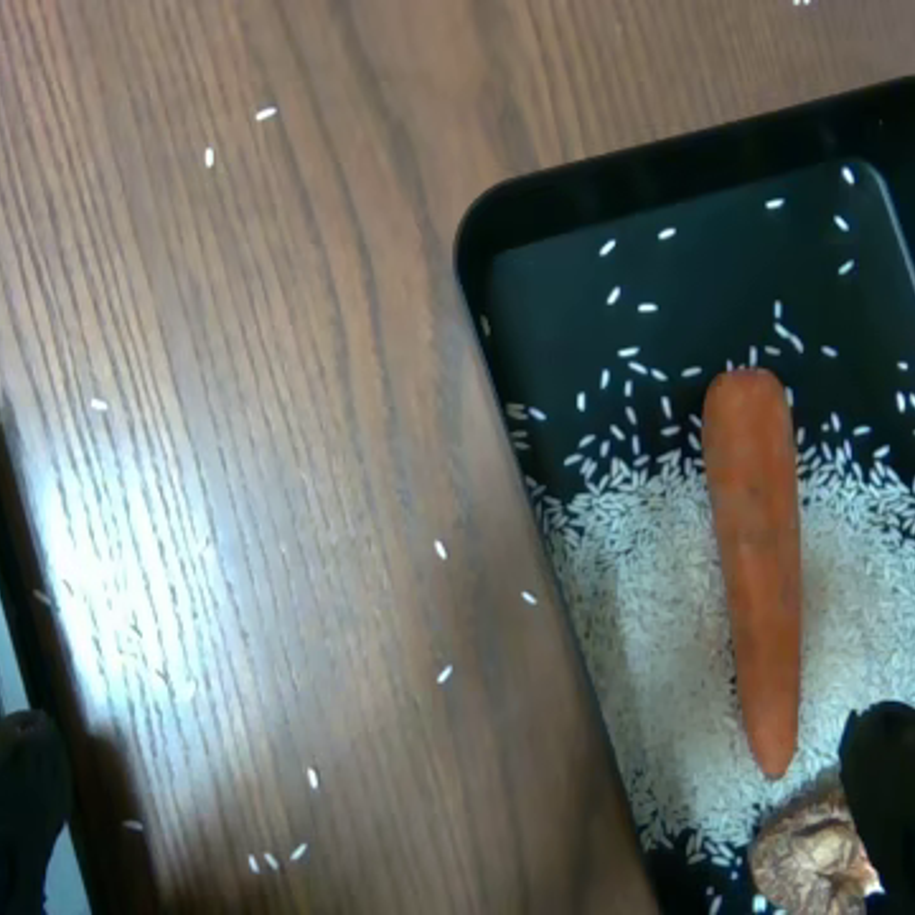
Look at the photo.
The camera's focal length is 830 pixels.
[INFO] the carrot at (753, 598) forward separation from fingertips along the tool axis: 15.0cm
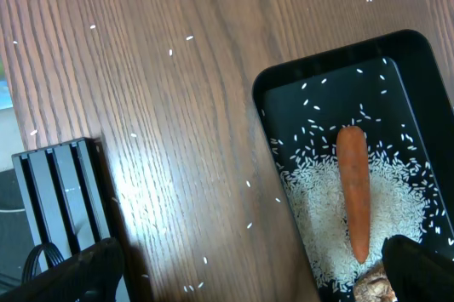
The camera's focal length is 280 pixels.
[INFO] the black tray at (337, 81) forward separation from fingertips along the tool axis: 22.2cm
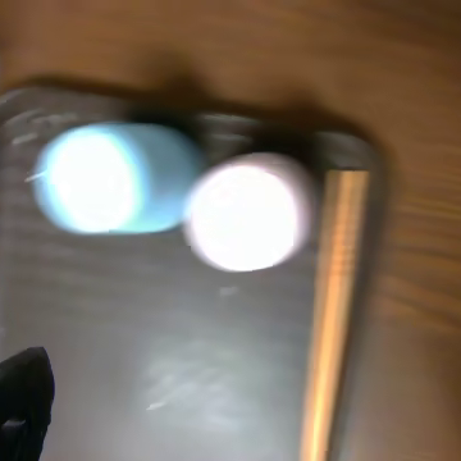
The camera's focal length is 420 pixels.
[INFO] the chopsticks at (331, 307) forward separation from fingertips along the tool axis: 17.8cm
